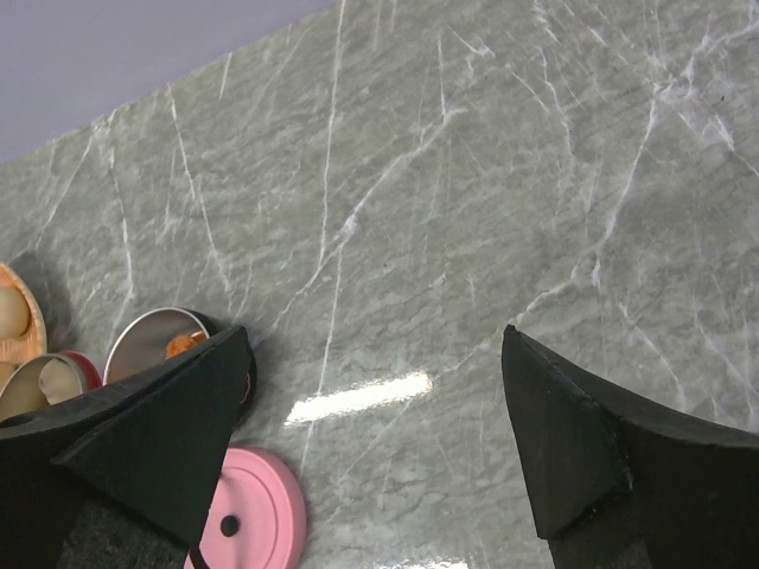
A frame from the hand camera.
1. Sideways, where's the red lid seen at (254, 530) compared to the fingertips?
(A) 4.1 inches to the left (B) 4.1 inches to the right
A
